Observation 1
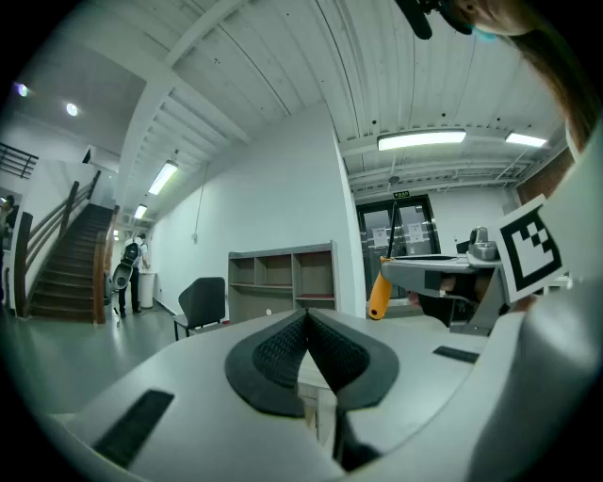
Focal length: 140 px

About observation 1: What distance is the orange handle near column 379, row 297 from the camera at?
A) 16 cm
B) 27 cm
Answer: A
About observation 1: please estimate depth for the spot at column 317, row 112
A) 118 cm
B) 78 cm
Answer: A
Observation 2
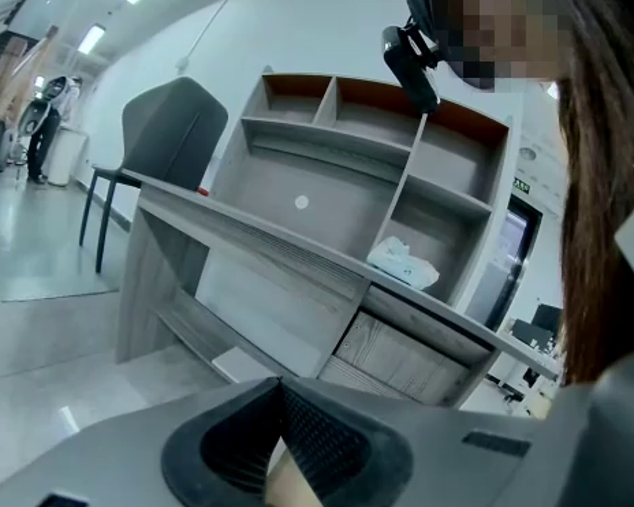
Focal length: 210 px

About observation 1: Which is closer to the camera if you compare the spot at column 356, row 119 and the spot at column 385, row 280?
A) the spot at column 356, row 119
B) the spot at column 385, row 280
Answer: B
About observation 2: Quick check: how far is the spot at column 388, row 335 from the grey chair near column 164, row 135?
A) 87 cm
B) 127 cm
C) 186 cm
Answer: A
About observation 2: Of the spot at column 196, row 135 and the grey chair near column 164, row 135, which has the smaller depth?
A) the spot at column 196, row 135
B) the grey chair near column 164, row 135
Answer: B
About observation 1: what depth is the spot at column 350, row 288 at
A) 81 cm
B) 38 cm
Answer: A
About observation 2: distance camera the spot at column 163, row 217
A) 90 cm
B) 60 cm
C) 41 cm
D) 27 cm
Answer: C
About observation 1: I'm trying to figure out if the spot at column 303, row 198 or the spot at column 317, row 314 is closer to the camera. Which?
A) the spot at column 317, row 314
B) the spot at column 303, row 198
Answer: A
